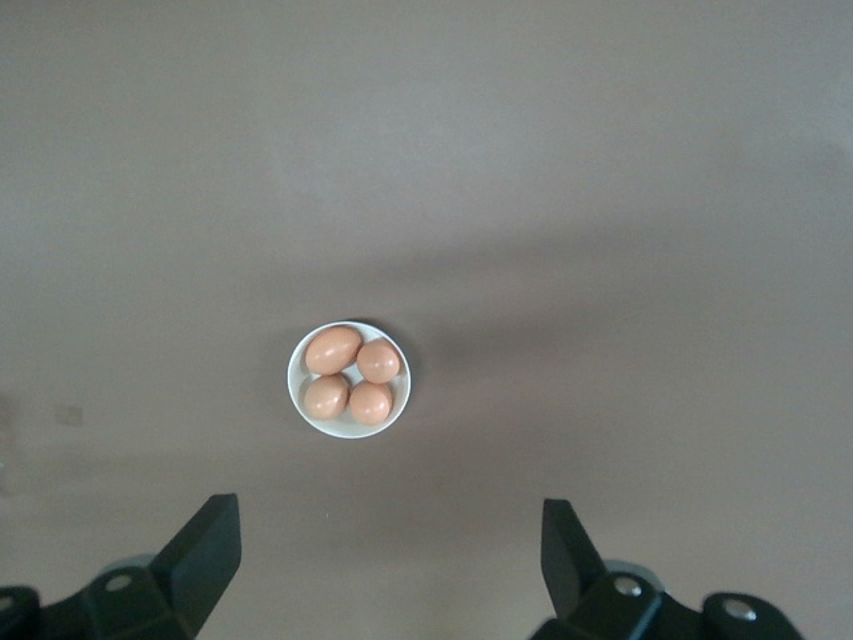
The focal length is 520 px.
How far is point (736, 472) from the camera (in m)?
0.569
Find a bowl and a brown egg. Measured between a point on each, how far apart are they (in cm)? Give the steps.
Bowl: pixel (341, 427), depth ≈ 51.9 cm
Brown egg: pixel (333, 350), depth ≈ 50.1 cm
Gap in the image plane ≈ 7.9 cm
Depth gap = 51.9 - 50.1 = 1.8 cm
Total distance = sqrt(gap in the image plane^2 + depth gap^2) = sqrt(7.9^2 + 1.8^2) = 8.1 cm
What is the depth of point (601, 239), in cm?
51.3
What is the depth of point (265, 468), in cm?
57.3
